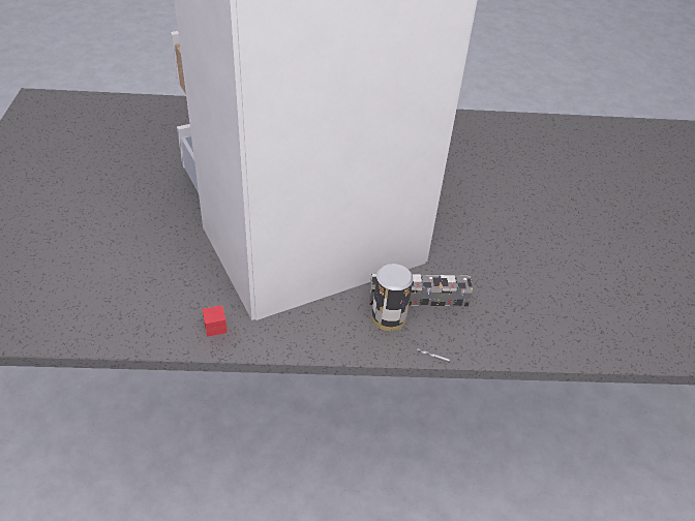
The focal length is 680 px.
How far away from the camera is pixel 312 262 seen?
125.5 cm

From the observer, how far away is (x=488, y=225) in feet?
4.987

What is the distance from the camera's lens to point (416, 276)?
1321mm

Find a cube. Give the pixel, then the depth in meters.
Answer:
[214, 320], 1.236 meters

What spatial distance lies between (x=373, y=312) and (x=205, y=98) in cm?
48.6

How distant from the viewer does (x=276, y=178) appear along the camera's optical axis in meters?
1.081

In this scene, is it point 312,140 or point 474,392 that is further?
point 474,392

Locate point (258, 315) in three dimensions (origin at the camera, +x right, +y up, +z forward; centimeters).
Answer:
(-16.8, -10.4, 128.3)

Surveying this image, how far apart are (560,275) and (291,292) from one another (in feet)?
1.860

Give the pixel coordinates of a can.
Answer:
(391, 297)

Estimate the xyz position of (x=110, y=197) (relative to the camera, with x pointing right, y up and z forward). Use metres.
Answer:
(-0.525, 0.139, 1.518)

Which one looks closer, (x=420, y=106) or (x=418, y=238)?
(x=420, y=106)

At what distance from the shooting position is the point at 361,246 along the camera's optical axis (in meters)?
1.290

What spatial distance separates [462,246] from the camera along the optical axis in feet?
4.813

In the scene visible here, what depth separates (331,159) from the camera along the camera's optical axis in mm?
1109

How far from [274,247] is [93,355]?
0.376 m

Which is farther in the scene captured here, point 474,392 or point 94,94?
point 474,392

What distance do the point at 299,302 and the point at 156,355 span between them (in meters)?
0.279

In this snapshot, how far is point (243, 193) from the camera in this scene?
3.527 ft
